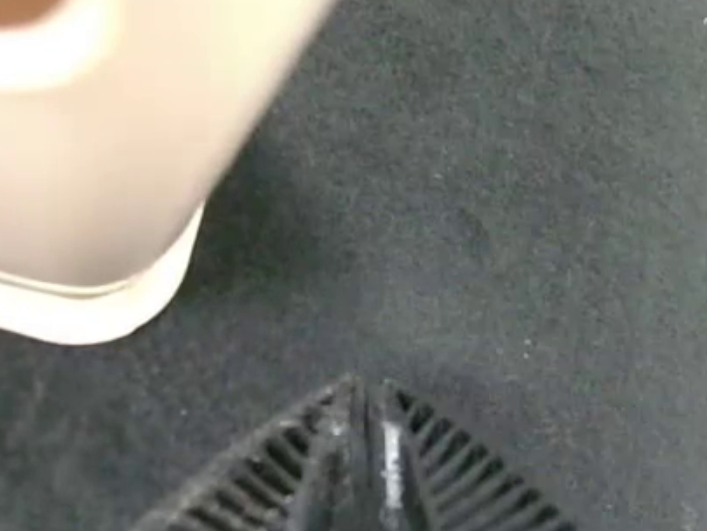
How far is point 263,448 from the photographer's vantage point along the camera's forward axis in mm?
109

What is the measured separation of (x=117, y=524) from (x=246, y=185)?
59 mm

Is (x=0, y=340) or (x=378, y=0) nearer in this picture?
(x=0, y=340)

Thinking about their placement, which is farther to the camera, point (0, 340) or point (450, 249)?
point (450, 249)

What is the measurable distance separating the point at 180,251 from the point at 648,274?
9.7 cm

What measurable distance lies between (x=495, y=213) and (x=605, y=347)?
36mm

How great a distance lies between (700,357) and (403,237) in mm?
71

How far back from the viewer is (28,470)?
124 mm

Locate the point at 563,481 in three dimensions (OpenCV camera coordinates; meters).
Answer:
(0.041, 0.042, 0.150)

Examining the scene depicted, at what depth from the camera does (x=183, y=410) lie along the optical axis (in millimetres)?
132

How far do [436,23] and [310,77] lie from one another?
3.1 centimetres

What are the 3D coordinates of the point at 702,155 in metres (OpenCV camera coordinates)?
(0.080, -0.025, 0.176)

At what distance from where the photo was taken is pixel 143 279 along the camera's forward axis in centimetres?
13.0

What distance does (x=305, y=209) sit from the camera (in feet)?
0.478

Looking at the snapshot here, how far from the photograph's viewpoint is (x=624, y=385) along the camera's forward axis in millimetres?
158

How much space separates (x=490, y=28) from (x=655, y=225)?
0.056m

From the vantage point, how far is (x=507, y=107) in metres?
0.164

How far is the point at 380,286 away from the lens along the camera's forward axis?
0.147 m

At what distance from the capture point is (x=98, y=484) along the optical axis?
0.414ft

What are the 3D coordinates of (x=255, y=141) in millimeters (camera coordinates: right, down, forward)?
(-18, -22, 145)

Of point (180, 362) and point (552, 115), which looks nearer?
point (180, 362)
